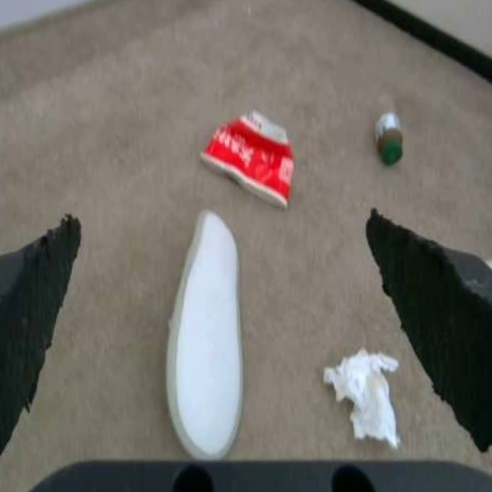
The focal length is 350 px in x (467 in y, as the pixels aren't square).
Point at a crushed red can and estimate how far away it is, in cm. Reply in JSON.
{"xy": [248, 149], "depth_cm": 62.2}
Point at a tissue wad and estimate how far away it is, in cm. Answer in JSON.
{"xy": [360, 382], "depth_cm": 43.1}
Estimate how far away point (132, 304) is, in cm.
45.3
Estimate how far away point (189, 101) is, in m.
0.728
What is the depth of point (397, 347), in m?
0.502
